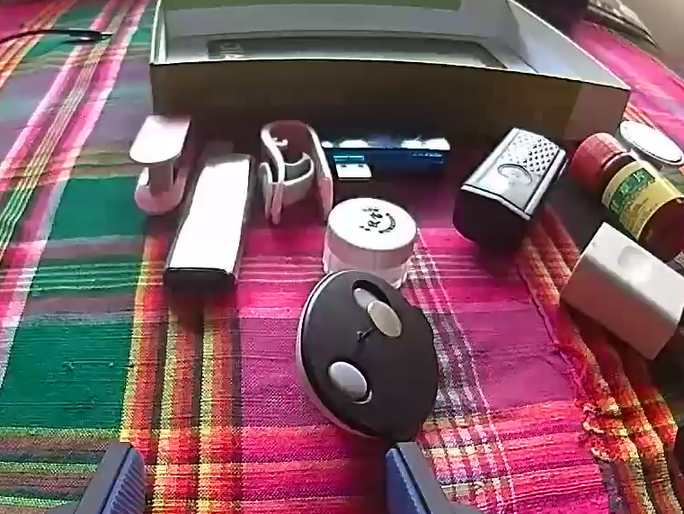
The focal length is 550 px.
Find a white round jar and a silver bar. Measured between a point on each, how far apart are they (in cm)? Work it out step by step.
White round jar: at (370, 237), depth ≈ 15.6 cm
Silver bar: at (207, 224), depth ≈ 17.4 cm
Offset across the image ≈ 4.9 cm
Depth offset = 17.4 − 15.6 = 1.8 cm
Distance = √(offset across the image² + depth offset²) = √(4.9² + 1.8²) = 5.2 cm
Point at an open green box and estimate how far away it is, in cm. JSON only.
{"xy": [389, 85], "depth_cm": 21.7}
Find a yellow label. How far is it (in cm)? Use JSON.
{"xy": [635, 193], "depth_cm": 17.0}
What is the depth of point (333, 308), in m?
0.130
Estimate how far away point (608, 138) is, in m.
0.192
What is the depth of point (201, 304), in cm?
16.2
